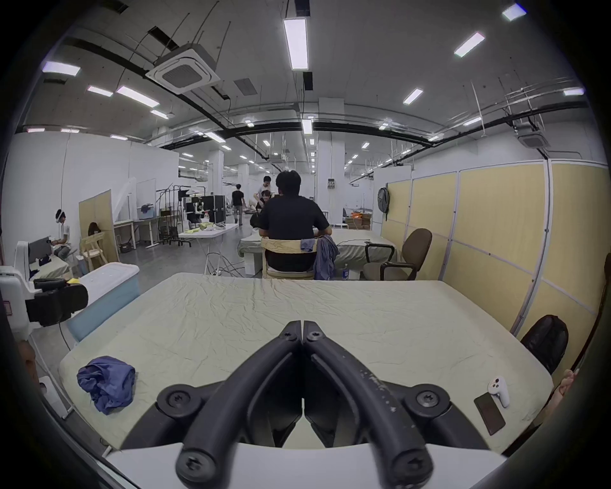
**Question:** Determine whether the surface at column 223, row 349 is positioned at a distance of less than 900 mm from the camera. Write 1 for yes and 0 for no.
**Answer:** 1

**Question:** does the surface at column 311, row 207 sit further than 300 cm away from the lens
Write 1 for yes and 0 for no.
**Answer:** 0

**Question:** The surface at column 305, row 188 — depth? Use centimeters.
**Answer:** 747.8

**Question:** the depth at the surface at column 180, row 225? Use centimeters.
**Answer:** 451.1

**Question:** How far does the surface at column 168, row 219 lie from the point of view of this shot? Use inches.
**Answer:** 171.5

